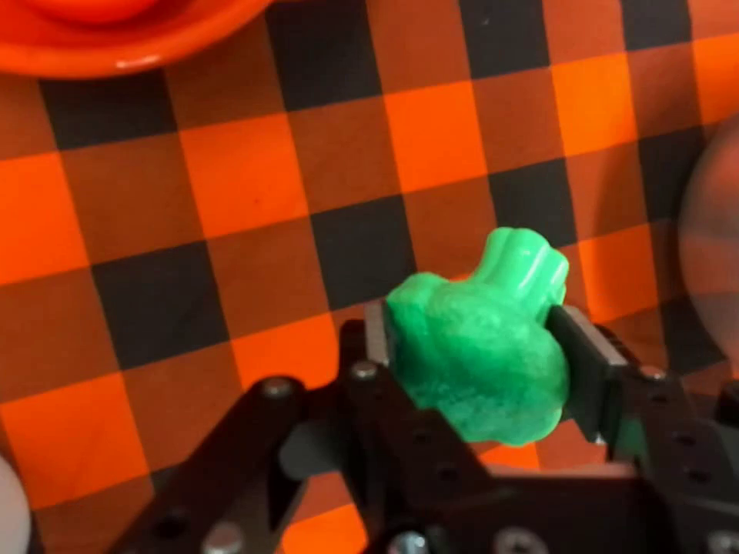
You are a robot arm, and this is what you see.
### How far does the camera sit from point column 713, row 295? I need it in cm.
22.9

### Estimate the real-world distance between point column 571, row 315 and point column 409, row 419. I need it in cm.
7.8

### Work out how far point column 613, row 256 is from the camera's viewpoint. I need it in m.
0.265

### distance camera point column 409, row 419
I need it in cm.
10.2

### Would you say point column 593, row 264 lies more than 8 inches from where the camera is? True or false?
true

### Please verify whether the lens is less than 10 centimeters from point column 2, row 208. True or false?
false

